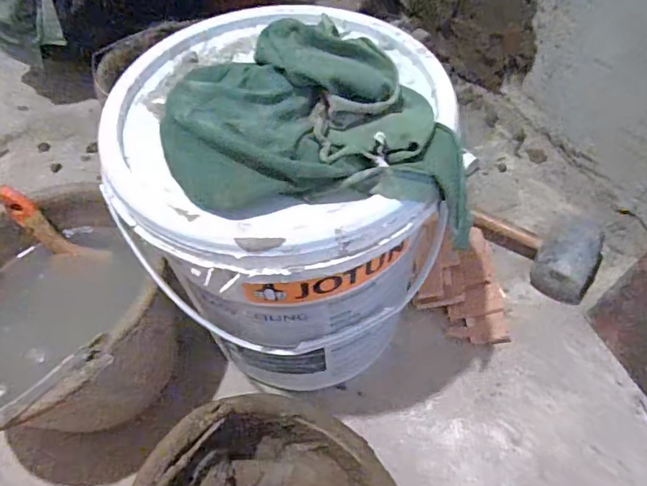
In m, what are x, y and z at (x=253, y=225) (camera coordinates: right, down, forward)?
(-0.049, -0.013, 0.356)

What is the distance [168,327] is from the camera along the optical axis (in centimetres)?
64.4

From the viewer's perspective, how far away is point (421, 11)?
3.432 ft

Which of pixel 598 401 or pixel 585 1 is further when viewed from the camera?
pixel 585 1

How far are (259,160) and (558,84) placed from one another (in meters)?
0.61

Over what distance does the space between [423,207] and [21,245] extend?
19.76 inches

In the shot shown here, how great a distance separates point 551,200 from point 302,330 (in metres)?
0.51

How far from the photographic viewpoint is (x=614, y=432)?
0.58 metres

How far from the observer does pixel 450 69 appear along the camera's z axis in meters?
1.00

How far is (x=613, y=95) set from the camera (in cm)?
69.5

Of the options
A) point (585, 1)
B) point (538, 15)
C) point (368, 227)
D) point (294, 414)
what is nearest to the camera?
point (368, 227)

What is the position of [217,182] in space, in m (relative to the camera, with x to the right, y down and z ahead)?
(-0.077, -0.044, 0.366)

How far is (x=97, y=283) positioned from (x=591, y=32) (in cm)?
74.2

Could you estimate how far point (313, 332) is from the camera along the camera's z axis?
48.0 centimetres

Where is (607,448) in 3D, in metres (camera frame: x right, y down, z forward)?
(0.321, 0.232, 0.572)

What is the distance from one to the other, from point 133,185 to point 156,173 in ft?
0.07

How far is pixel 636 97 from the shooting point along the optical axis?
0.66 metres

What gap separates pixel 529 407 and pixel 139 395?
47.6 centimetres

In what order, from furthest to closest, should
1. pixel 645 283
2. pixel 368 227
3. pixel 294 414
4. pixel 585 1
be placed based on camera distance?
pixel 585 1 > pixel 645 283 > pixel 294 414 > pixel 368 227

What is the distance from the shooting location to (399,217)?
373 millimetres

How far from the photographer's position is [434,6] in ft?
3.27

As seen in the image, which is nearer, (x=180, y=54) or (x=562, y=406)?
(x=180, y=54)

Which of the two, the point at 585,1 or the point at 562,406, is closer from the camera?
the point at 562,406
